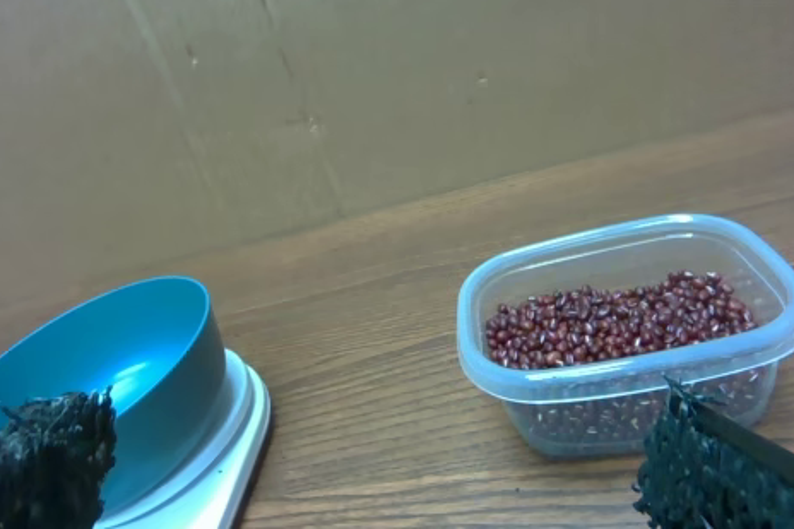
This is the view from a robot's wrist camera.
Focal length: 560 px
Would the gripper have to move left or right to meet the round blue bowl at pixel <136, 343>?
Answer:
left
how much distance between gripper fingers and the white scale at pixel <195, 500>
[inches] Leave out the unit.
Answer:
10.7
I need the approach-axis distance from the fingertips to the round blue bowl at pixel <136, 343>. [inches] Leave out the unit.
Answer:
10.1
